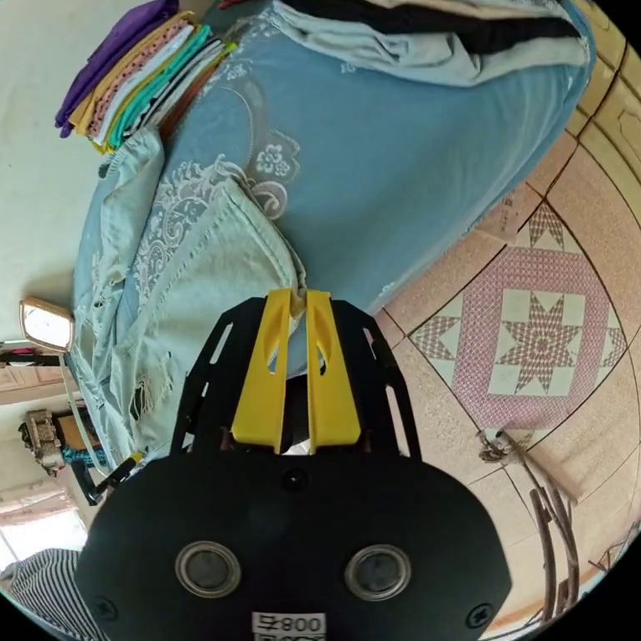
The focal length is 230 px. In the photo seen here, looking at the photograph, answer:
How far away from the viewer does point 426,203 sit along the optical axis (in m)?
0.184

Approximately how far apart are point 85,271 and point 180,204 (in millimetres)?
753

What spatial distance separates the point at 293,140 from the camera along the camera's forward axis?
0.699 ft

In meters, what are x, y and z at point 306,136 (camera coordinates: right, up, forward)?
(-0.011, 0.199, 0.206)

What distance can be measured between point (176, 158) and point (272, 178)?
25.9cm

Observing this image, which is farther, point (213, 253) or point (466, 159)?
point (213, 253)

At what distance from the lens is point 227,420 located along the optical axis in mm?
63

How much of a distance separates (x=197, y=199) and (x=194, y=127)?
163 mm

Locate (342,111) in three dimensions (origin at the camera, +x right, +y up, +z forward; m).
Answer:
(0.029, 0.215, 0.185)

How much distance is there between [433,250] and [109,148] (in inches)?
23.42

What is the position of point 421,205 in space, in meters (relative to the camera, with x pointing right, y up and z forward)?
(0.092, 0.100, 0.185)

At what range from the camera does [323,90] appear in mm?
189

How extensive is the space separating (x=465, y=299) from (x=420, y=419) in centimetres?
40.0

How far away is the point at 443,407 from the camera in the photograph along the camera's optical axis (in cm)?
67.3

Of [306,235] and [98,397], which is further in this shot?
[98,397]

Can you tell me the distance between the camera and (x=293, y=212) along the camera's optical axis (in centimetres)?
22.1

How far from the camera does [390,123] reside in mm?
168

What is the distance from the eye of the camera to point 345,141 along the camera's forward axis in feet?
0.622

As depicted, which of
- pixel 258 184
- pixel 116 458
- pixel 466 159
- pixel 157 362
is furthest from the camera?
pixel 116 458

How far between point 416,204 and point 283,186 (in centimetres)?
13.9

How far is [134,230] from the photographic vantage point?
1.133ft

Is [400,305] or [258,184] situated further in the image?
[400,305]

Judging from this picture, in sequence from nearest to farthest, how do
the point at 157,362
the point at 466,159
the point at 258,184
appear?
1. the point at 466,159
2. the point at 258,184
3. the point at 157,362
